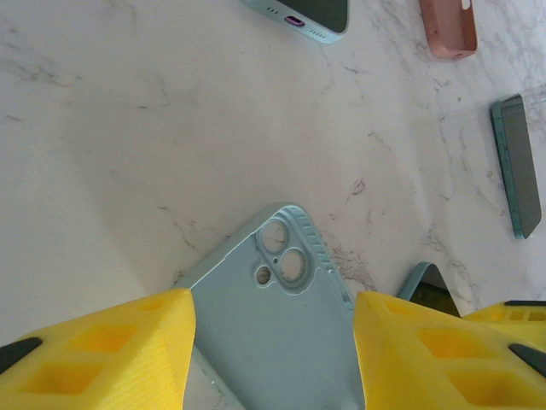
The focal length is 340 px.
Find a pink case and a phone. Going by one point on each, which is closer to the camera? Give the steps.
Pink case: at (450, 27), depth ≈ 28.4 cm
Phone: at (508, 120), depth ≈ 33.2 cm
Depths: 28.4 < 33.2
Answer: pink case
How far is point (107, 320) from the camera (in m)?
0.072
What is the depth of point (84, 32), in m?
0.113
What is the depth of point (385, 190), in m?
0.211
